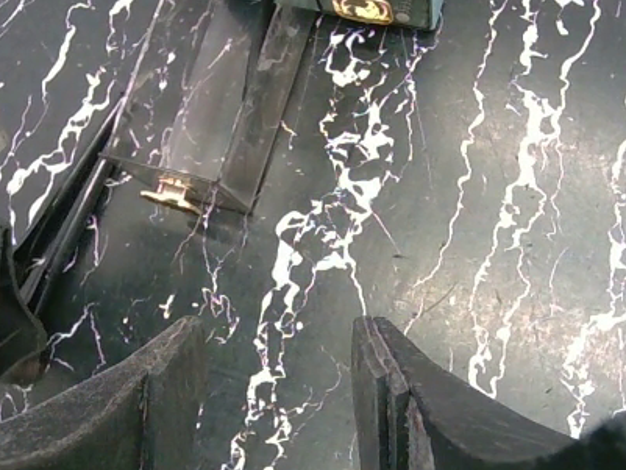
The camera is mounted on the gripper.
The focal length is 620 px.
The point at (x=169, y=264) appears at a camera distance of forty-one centimetres.
Relative to the point at (x=74, y=466), the point at (x=570, y=427) is further back by twenty-seven centimetres.
From the viewpoint of this photo, the point at (x=337, y=384) is thirty-seven centimetres away.
Comparing how far the point at (x=72, y=114) and the point at (x=484, y=189) are from the camera, the farther is the point at (x=72, y=114).
Going straight from the point at (x=41, y=358) to the point at (x=74, y=466) covers thirty-nine centimetres.
The distance from the camera to the point at (x=41, y=358) comes out to forty-two centimetres.
